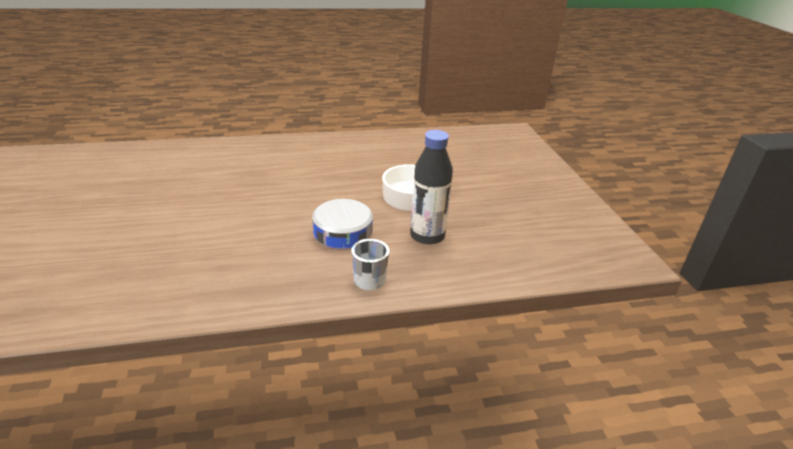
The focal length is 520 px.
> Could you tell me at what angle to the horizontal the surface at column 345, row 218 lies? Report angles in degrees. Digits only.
0
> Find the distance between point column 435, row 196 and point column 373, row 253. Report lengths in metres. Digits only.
0.11
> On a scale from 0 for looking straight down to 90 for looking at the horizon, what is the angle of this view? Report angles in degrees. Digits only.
56
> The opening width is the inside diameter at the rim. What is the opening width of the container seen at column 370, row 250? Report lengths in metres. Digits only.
0.04
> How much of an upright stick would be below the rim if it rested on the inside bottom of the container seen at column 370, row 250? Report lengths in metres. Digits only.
0.04
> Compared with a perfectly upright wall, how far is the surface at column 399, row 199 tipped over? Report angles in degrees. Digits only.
3
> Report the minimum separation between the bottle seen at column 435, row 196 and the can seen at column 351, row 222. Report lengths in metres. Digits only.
0.06
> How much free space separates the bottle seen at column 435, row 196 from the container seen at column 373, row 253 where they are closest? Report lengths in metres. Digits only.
0.08
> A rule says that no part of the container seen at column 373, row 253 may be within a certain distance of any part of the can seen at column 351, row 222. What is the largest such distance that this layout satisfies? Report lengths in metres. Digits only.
0.04
